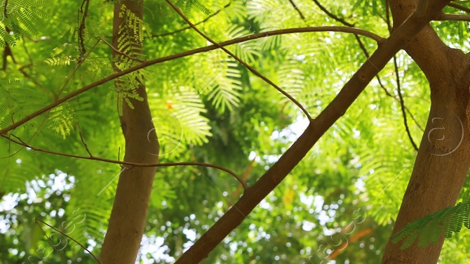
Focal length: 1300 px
- Range to the thin branch seen at 127,162?
- 3.13 meters.
